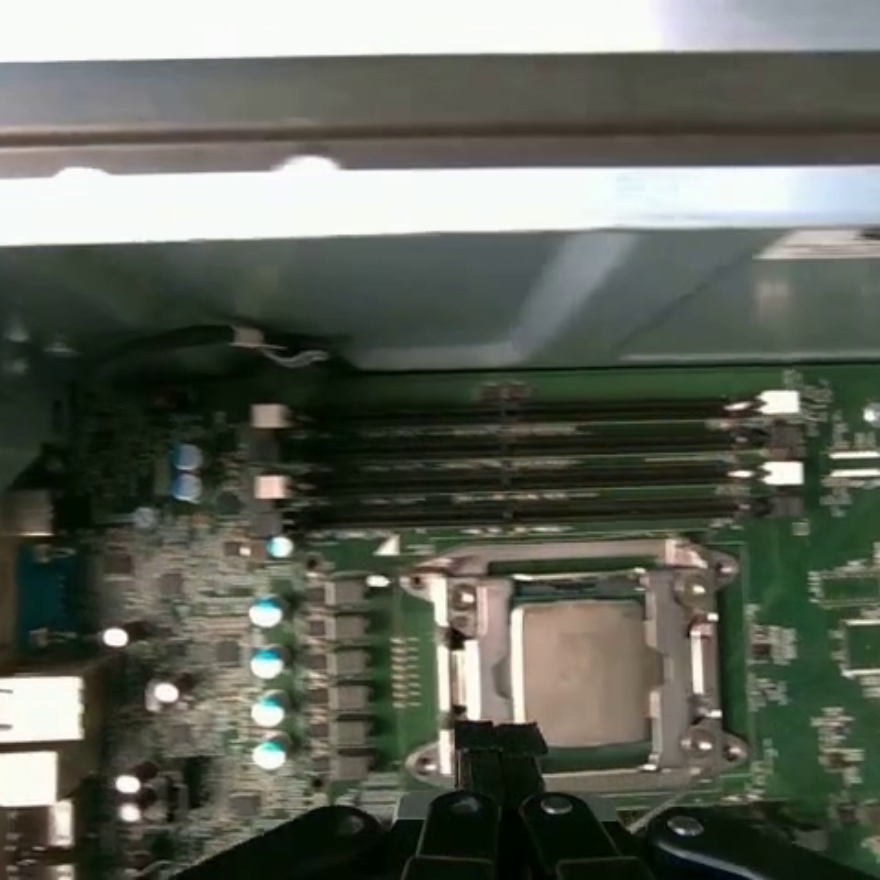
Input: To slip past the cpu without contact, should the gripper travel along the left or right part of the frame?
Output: left
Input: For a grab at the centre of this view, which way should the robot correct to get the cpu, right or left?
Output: right
